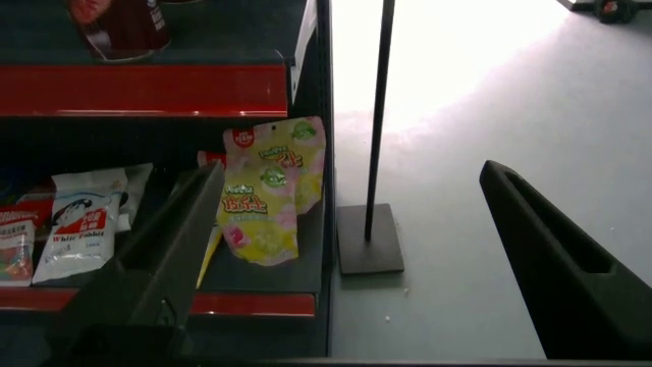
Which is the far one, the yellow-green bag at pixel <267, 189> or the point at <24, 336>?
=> the point at <24, 336>
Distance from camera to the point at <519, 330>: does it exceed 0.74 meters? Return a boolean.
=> true
